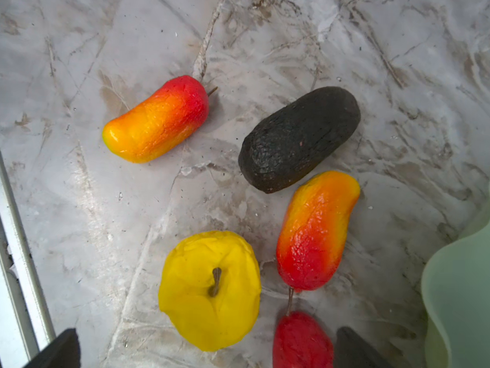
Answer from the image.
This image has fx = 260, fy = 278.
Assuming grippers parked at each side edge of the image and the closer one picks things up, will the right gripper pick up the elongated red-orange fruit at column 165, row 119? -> no
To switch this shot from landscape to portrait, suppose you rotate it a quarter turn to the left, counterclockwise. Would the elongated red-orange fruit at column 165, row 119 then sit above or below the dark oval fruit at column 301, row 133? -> below
